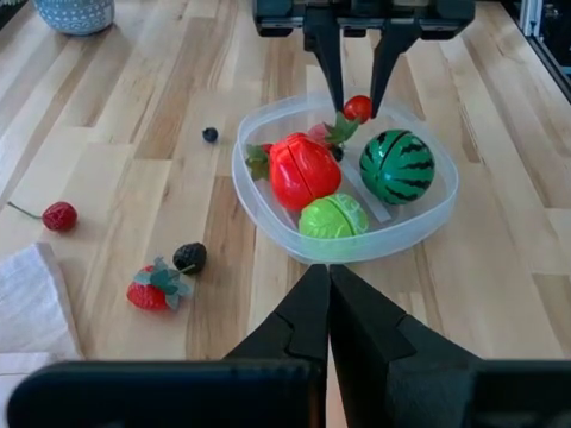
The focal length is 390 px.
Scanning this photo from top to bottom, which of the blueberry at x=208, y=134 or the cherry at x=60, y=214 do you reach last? the cherry
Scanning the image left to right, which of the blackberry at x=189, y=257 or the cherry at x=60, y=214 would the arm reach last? the blackberry
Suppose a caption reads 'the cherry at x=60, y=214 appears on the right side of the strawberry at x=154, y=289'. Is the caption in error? yes
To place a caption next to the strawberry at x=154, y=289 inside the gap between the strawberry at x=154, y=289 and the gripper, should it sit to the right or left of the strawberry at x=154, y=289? right
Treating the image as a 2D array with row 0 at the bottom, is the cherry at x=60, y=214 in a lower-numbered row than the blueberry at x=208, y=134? yes
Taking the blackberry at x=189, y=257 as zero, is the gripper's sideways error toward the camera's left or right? right
